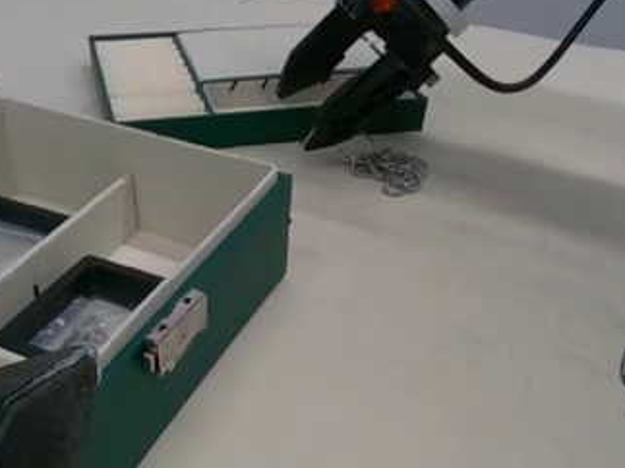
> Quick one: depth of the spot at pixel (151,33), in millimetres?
~586 millimetres.
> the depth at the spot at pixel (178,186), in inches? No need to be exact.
~15 inches.
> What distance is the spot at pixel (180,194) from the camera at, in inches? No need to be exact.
~15 inches.
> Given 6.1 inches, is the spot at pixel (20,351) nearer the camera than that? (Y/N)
N.
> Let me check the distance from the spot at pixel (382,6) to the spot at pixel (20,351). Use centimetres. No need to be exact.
~28 centimetres.
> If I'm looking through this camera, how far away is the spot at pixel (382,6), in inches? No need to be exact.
~18 inches.
